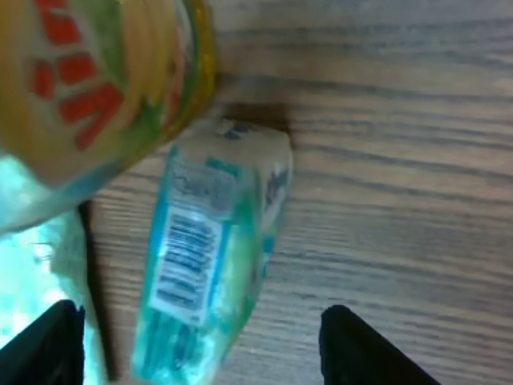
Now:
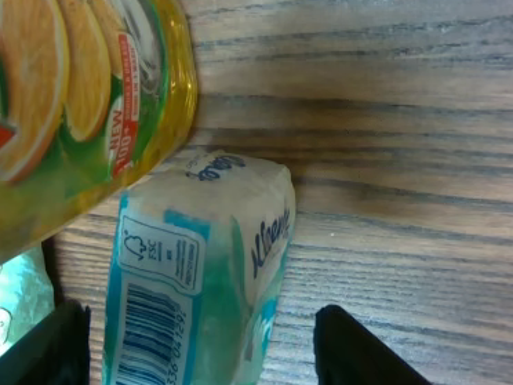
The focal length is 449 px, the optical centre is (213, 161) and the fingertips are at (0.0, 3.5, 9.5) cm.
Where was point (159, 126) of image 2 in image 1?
[191, 98]
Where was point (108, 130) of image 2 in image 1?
[165, 100]
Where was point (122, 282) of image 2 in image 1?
[167, 213]
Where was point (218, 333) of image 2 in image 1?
[239, 250]
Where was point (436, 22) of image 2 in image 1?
[408, 25]
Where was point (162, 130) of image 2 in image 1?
[192, 101]
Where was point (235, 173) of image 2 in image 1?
[250, 135]
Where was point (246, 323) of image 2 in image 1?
[257, 247]
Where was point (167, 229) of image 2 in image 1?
[207, 171]
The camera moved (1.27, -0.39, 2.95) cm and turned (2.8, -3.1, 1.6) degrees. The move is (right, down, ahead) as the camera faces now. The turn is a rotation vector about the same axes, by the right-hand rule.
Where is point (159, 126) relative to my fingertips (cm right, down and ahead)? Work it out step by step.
Match in image 1: (191, 98)
Lens distortion: small
Without the rotation = (191, 98) rotated by (-2.8, 3.1, -1.6) degrees = (214, 121)
Disparity in x = 214 − 159 = 55 px
Pixels from centre = 214 − 213 = 1 px
Depth = (focal length × move right − pixels from centre × move ahead) ÷ disparity = (449 × 1.27 − 1 × 2.95) ÷ 55 = (570.23 − 2.95) ÷ 55 = 567.28 ÷ 55 = 10.3 cm
Right of the camera = (x − centre x) × depth ÷ focal length = (159 − 213) × 10.3 ÷ 449 = -1.2 cm
Down from the camera = (y − centre y) × depth ÷ focal length = (126 − 161) × 10.3 ÷ 449 = -0.8 cm
From the fingertips = (right, down, depth) − fingertips = (-1.2, -0.8, 10.3) − (0.0, 3.5, 9.5) = (-1.2, -4.3, 0.8) cm
If I closed now, would that point be between the fingertips? no
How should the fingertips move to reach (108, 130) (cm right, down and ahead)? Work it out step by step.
Match in image 1: (165, 100)
Lens distortion: small
Without the rotation = (165, 100) rotated by (-2.8, 3.1, -1.6) degrees = (188, 123)
Disparity in x = 188 − 108 = 80 px
Pixels from centre = 188 − 213 = -25 px
Depth = (focal length × move right − pixels from centre × move ahead) ÷ disparity = (449 × 1.27 − (-25) × 2.95) ÷ 80 = (570.23 − (-73.75)) ÷ 80 = 643.98 ÷ 80 = 8.0 cm
Right of the camera = (x − centre x) × depth ÷ focal length = (108 − 213) × 8.0 ÷ 449 = -1.9 cm
Down from the camera = (y − centre y) × depth ÷ focal length = (130 − 161) × 8.0 ÷ 449 = -0.6 cm
From the fingertips = (right, down, depth) − fingertips = (-1.9, -0.6, 8.0) − (0.0, 3.5, 9.5) = (-1.9, -4.1, -1.5) cm
If I closed now, would that point be between the fingertips? no
